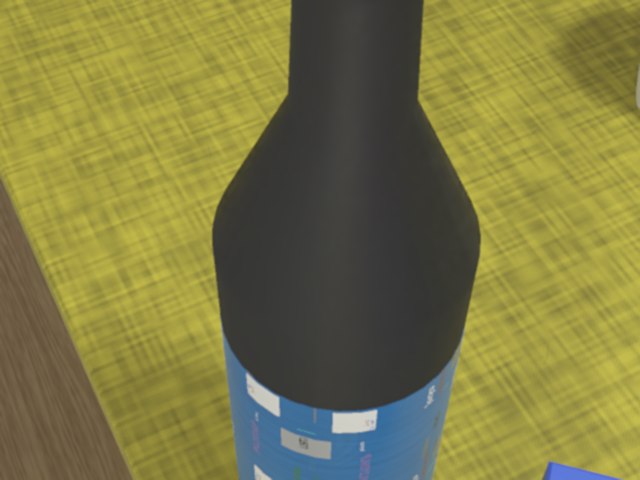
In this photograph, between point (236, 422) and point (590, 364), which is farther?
point (590, 364)

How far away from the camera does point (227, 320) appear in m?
0.315

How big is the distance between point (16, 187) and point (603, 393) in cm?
30.5

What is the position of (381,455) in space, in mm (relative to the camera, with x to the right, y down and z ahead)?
(19, 67, 343)

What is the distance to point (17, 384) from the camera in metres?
1.187

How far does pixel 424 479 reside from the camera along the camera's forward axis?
1.276 feet

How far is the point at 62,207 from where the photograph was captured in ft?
1.808

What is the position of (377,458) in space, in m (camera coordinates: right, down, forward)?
(0.018, 0.069, 0.344)

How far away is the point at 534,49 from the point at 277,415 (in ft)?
1.186

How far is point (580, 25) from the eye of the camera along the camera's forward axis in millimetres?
636

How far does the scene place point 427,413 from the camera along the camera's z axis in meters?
0.339

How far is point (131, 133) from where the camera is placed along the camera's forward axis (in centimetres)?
58.2

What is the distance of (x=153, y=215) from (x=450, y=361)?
0.258m

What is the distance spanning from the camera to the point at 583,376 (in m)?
0.495

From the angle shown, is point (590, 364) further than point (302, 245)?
Yes

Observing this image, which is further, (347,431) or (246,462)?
(246,462)

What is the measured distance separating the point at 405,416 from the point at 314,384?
0.038 m

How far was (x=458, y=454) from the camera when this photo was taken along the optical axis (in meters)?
0.472

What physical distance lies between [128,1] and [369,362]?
0.410m

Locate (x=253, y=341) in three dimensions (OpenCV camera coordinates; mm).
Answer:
(-18, 28, 304)

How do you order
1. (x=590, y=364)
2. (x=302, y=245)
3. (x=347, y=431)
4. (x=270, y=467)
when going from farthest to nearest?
(x=590, y=364) → (x=270, y=467) → (x=347, y=431) → (x=302, y=245)

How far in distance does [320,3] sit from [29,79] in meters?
0.411

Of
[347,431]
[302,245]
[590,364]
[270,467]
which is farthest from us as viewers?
[590,364]
